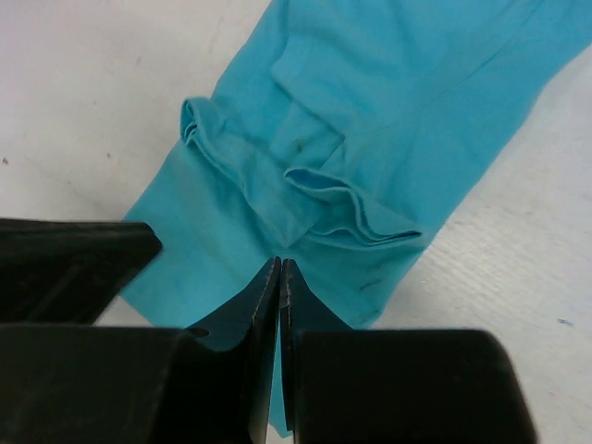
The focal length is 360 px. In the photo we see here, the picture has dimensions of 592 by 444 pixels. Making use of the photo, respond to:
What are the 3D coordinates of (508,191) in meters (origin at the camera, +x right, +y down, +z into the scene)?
(0.138, -0.024, 0.234)

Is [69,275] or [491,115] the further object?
[491,115]

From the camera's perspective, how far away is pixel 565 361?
224 mm

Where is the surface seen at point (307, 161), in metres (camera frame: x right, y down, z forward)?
(0.008, -0.046, 0.252)

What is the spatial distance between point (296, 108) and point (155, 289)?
166mm

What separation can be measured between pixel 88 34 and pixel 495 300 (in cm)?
38.0

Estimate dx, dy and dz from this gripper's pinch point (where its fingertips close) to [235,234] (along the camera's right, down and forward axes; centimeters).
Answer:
(-3.4, -1.2, 9.0)

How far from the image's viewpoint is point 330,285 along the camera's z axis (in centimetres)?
23.1

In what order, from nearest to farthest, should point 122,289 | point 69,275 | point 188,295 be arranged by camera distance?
point 69,275 < point 122,289 < point 188,295

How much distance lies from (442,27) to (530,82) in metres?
0.065

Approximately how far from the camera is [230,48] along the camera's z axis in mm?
277

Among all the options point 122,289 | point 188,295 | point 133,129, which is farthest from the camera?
point 133,129

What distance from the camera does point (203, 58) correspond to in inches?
11.09

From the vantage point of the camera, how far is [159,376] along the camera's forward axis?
3.2 centimetres

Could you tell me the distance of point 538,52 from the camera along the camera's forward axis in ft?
0.714

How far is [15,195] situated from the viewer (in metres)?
0.316

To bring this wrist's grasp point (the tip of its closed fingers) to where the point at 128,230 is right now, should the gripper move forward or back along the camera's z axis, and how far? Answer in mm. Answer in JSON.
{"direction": "forward", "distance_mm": 20}

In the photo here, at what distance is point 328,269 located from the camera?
0.231 m

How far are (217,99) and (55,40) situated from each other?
6.85 inches

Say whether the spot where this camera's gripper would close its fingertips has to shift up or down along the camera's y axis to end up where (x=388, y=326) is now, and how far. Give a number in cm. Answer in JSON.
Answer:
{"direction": "down", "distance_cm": 5.1}

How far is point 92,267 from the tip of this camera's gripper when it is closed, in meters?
0.080

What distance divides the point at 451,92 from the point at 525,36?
0.054 metres

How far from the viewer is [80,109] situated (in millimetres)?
305

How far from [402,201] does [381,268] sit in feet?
0.151

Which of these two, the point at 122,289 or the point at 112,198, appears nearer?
the point at 122,289

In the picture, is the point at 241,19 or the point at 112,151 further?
the point at 112,151

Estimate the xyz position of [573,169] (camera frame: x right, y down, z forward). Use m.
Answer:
(0.176, -0.037, 0.227)
